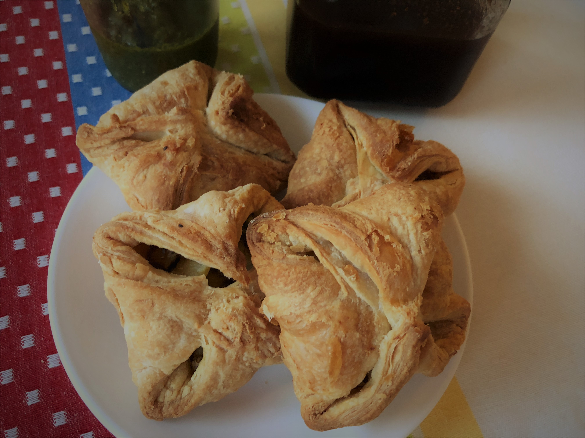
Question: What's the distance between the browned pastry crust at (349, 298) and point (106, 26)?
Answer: Roughly 23.1 centimeters

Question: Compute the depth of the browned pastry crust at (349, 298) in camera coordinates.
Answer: Roughly 23.7 centimeters

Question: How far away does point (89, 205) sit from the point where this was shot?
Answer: Roughly 32.2 centimeters

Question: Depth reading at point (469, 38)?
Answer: Roughly 33.1 centimeters

